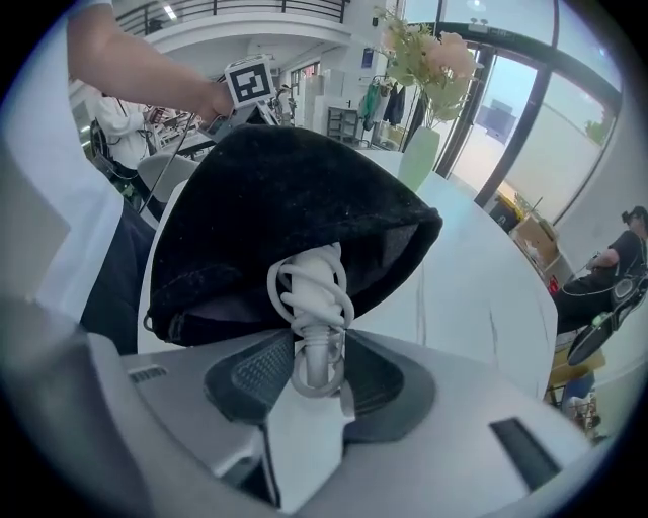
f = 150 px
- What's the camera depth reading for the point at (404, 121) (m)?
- approximately 2.06 m
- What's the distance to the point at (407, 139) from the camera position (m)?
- approximately 2.21 m
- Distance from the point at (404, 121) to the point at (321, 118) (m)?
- approximately 1.97 m
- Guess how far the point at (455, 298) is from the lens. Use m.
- approximately 0.15 m
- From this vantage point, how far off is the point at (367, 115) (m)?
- approximately 2.28 m
